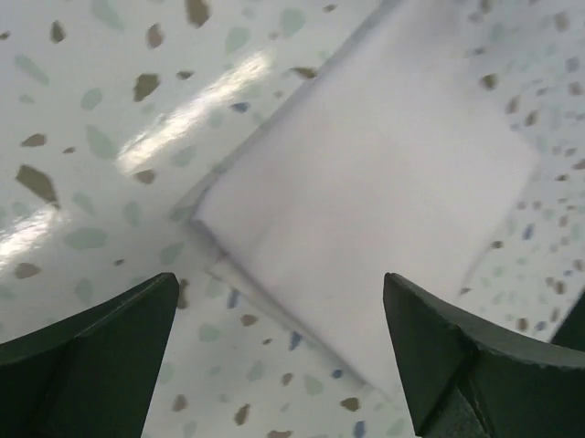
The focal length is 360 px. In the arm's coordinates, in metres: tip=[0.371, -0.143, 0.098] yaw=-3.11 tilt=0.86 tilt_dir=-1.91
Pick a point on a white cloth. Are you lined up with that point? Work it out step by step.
White cloth: pixel (393, 172)
Where the gripper would land if lowered straight down: (229, 251)
Offset right in the image ≈ 0.132 m
Offset up in the image ≈ 0.055 m
Image right, in the arm's axes = (cos(yaw), sin(yaw)) = (cos(-3.11), sin(-3.11)) = (-1.000, -0.032)
Image up, in the arm's axes = (-sin(yaw), cos(yaw)) = (0.032, -1.000)
Move = offset right * image right + offset up * image up = 0.132 * (-1.000, -0.032) + 0.055 * (0.032, -1.000) = (-0.130, -0.059) m
New position = tip + move = (0.371, -0.143) + (-0.130, -0.059) = (0.241, -0.202) m
Distance to move = sqrt((-0.130)^2 + (-0.059)^2) = 0.143 m
Lined up (within 0.02 m)? 0.143 >= 0.02, so no
